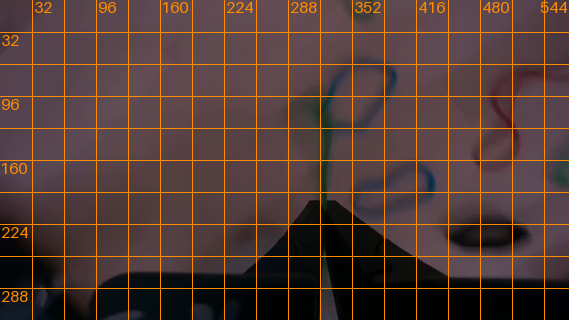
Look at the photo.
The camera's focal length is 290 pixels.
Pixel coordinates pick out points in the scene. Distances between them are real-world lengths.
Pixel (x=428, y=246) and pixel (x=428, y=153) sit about 9 cm from each other.
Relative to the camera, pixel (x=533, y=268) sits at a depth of 27 cm.
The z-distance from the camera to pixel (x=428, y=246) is 26 cm.
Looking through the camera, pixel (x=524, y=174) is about 24 cm away.
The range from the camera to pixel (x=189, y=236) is 27 cm.
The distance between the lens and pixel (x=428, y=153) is 24 cm.
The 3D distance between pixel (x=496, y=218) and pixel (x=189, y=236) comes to 28 cm.
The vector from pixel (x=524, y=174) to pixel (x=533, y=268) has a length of 9 cm.
